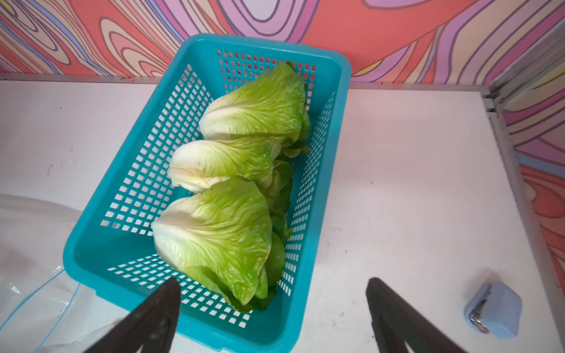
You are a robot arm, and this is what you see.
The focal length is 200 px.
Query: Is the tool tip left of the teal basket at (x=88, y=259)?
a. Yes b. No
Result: b
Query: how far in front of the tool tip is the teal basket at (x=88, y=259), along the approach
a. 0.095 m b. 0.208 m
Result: a
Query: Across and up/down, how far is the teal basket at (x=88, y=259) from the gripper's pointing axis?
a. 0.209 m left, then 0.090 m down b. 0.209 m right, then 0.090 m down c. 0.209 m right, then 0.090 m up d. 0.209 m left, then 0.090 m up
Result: a
